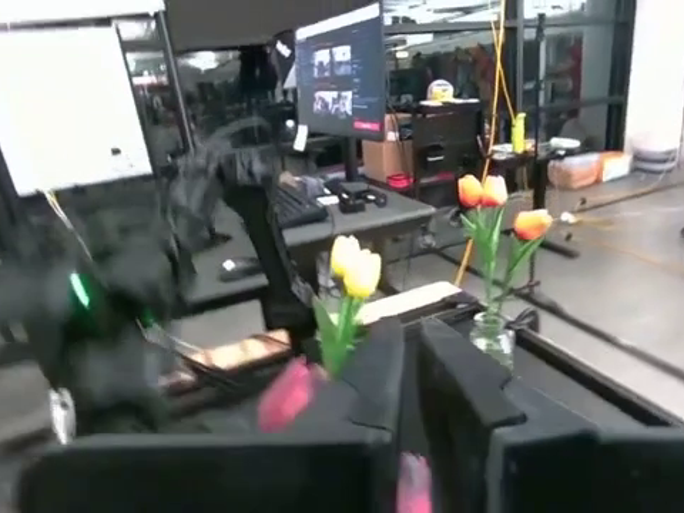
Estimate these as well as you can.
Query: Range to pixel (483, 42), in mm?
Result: 4067 mm
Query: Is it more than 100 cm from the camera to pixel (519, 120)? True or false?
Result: True
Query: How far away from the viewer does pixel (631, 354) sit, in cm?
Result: 213.0 cm
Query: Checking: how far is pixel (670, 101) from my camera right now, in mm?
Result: 4878 mm
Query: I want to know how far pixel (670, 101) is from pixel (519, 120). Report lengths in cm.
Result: 316.0 cm
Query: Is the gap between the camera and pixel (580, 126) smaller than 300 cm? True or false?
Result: False
